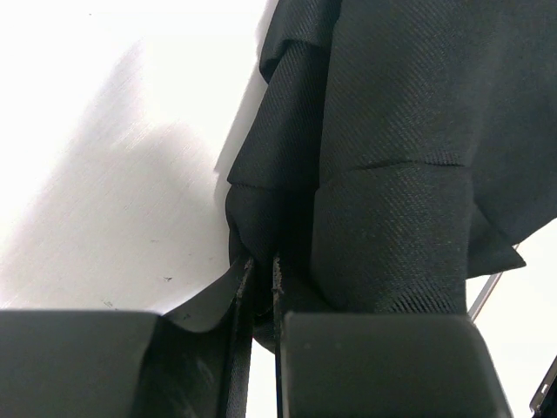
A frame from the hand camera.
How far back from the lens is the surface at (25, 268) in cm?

10.3 cm.

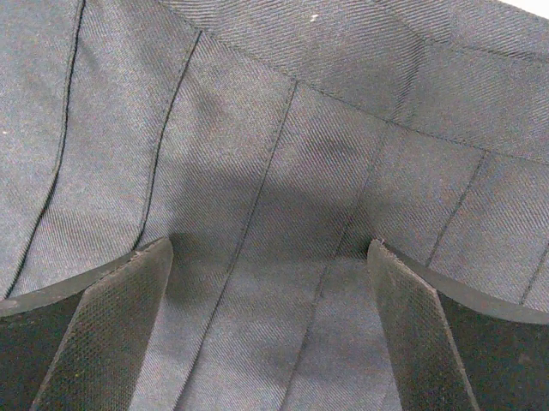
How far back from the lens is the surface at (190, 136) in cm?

14.1 cm.

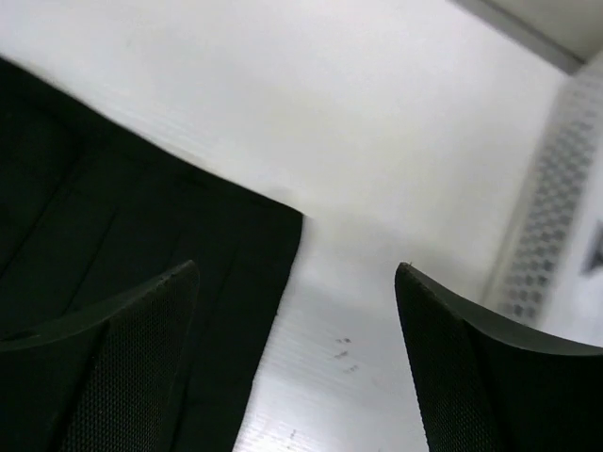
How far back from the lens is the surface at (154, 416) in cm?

11.1 cm.

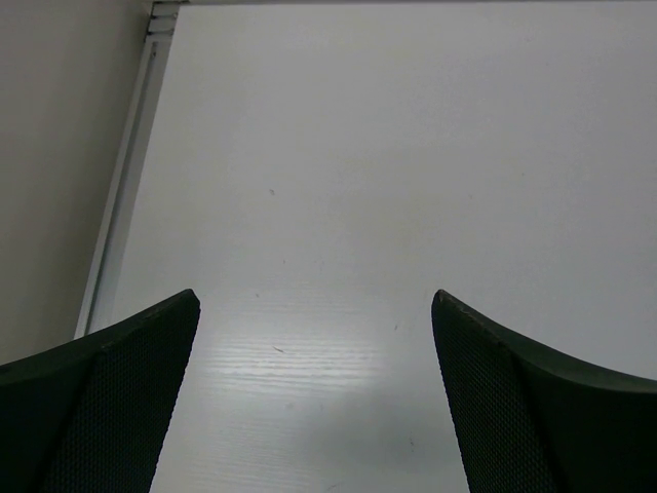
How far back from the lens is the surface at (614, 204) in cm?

41.8 cm.

